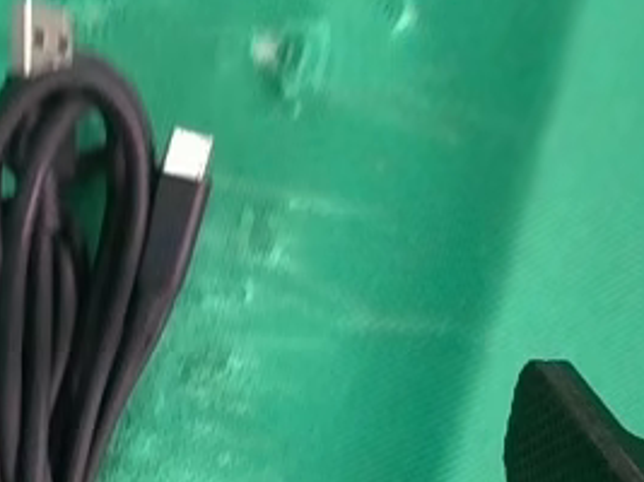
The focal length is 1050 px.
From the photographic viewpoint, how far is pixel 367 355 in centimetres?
23.5

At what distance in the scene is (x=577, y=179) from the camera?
0.797 feet

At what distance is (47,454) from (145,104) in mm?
76

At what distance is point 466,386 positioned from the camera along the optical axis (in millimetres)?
240

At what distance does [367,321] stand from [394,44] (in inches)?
2.34

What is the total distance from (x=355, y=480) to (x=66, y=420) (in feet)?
0.23

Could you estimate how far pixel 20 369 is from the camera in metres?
0.19

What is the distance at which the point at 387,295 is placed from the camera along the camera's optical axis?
235mm

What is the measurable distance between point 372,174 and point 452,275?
2.8cm

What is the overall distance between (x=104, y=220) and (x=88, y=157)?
0.043 ft

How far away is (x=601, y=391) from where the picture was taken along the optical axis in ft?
0.81

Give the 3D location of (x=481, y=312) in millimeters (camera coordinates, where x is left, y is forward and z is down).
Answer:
(-34, 240, 16)

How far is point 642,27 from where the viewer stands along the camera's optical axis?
244 mm

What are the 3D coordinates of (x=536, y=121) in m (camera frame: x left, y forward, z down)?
(-0.045, 0.240, -0.025)

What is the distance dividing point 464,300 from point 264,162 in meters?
0.05

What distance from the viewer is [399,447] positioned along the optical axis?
23.8 centimetres

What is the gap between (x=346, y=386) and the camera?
0.23 m

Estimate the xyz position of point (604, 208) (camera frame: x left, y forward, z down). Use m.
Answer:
(-0.060, 0.244, -0.006)
